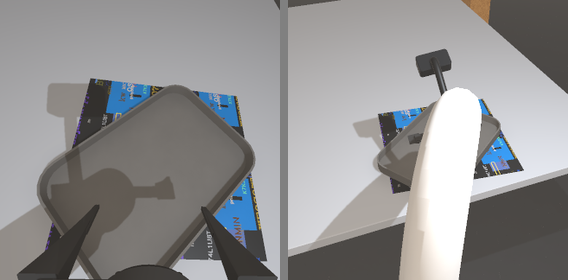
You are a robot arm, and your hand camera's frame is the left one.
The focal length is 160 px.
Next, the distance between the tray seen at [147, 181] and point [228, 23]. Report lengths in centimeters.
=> approx 51.4 centimeters
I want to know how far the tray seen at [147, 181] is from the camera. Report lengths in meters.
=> Somewhere near 0.270 meters.
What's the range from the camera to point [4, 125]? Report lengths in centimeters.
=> The camera is 30.6 centimeters from point [4, 125].
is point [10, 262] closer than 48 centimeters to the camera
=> yes
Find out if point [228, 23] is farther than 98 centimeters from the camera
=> no
